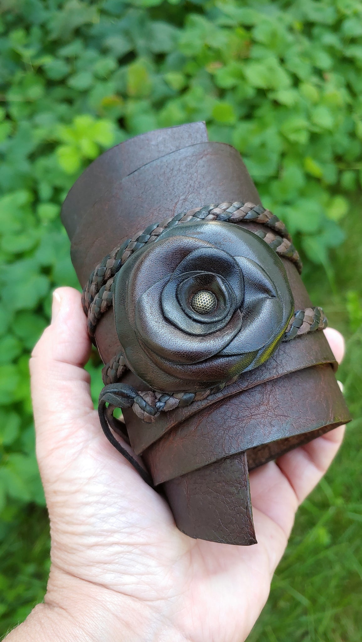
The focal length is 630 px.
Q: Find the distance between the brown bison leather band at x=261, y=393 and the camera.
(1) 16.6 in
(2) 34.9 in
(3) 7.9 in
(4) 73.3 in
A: (3)
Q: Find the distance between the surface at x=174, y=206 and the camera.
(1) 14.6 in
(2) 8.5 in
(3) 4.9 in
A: (2)
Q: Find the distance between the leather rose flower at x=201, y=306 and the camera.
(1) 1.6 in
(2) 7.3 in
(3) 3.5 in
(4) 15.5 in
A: (2)
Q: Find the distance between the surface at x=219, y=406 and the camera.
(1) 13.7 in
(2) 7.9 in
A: (2)
